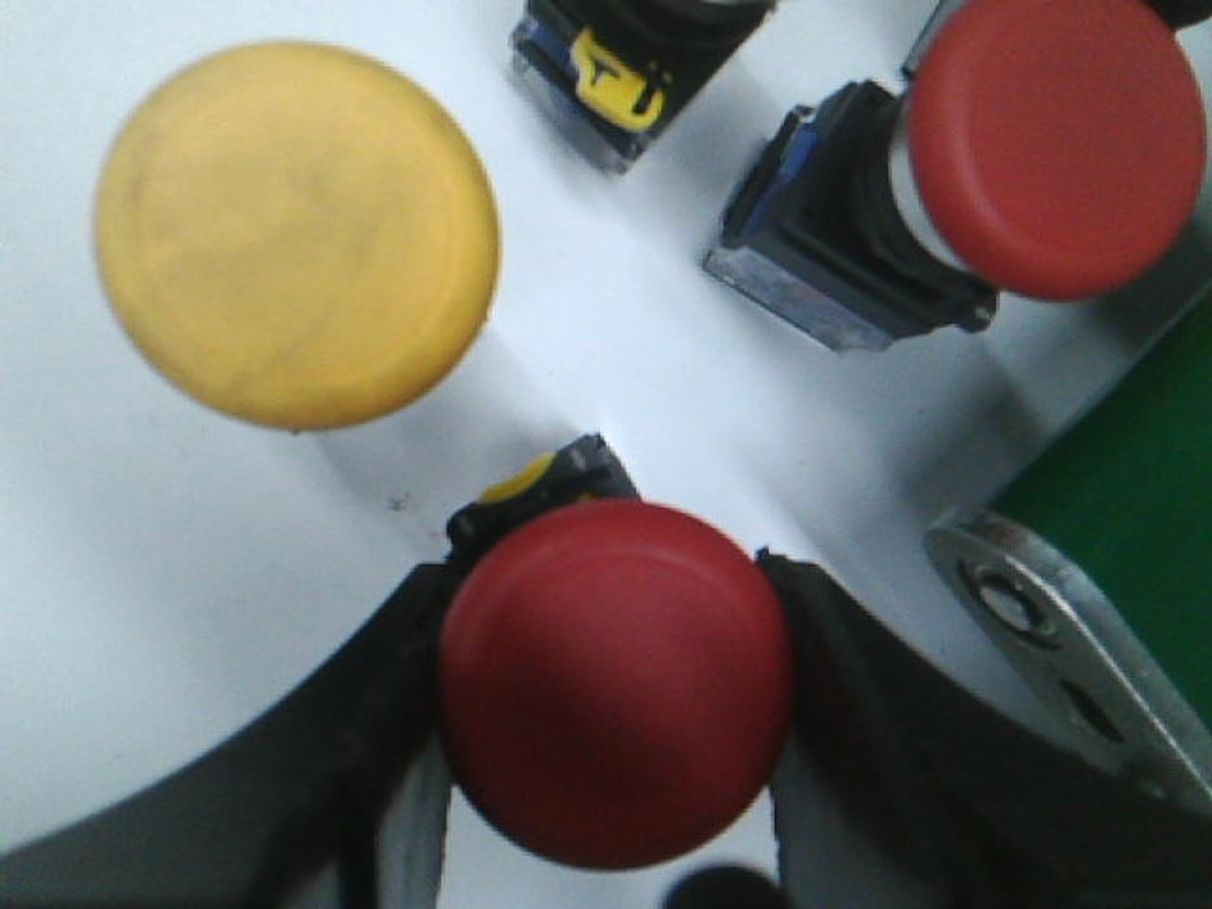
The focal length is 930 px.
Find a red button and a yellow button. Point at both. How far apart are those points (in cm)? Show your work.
Red button: pixel (616, 671), depth ≈ 9.7 cm
Yellow button: pixel (300, 247), depth ≈ 8.9 cm
Offset in the image plane ≈ 5.3 cm
Depth offset = 9.7 − 8.9 = 0.8 cm
Straight-line distance = √(offset in the image plane² + depth offset²) = √(5.3² + 0.8²) = 5.4 cm
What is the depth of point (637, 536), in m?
0.10
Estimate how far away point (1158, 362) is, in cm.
12.6
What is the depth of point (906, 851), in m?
0.07
